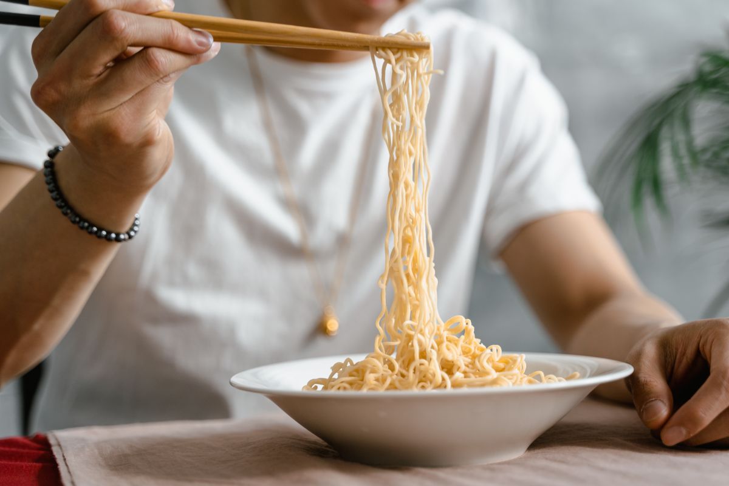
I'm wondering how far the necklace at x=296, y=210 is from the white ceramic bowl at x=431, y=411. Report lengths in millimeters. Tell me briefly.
Around 420 millimetres, point to point.

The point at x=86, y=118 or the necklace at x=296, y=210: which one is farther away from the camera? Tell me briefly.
Probably the necklace at x=296, y=210.

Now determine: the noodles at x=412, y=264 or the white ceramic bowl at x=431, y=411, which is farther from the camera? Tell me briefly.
The noodles is deeper.

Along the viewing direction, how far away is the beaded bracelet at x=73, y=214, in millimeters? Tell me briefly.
That's 682 millimetres.

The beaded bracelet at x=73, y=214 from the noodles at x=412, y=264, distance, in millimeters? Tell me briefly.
It comes to 211 millimetres.

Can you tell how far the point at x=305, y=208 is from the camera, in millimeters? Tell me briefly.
Approximately 918 millimetres.

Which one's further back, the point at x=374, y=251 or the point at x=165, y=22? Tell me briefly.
That's the point at x=374, y=251.

